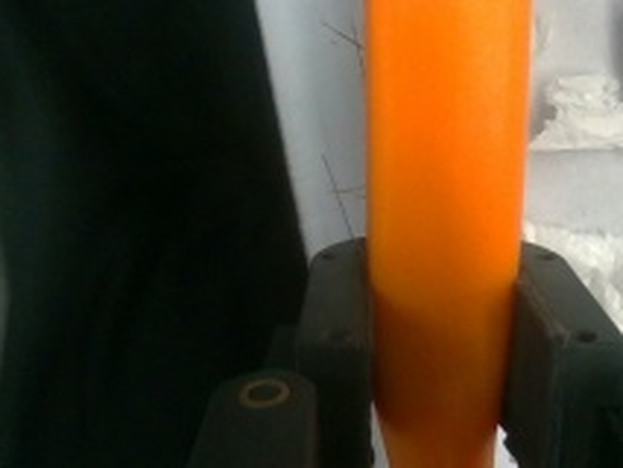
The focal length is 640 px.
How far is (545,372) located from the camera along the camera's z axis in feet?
0.24

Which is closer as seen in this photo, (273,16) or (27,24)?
(273,16)

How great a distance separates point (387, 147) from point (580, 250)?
0.317ft

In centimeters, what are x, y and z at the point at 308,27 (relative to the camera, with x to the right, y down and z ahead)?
(0.0, -5.6, 17.7)

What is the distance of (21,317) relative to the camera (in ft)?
0.87

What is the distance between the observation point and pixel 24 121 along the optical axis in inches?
10.49

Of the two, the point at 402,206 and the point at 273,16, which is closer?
the point at 402,206

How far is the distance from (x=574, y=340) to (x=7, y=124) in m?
0.25

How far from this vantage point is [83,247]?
0.26 metres

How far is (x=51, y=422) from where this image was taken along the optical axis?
262mm

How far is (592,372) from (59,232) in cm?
23.4

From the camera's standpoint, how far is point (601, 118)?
0.520ft

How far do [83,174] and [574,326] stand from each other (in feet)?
0.74

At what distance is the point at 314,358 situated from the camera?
0.249 ft

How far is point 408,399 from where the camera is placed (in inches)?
3.58

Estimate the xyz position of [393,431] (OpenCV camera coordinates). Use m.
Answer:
(0.012, 0.030, 0.094)

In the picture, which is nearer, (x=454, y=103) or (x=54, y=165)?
(x=454, y=103)

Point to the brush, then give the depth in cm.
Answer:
(446, 97), 8.2 cm
